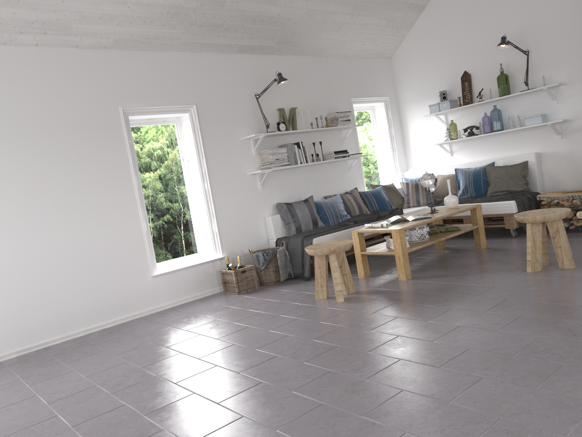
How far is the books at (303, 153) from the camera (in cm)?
623.3
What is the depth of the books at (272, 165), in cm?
603.6
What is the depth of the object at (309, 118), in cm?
642.1
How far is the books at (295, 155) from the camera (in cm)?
615.0
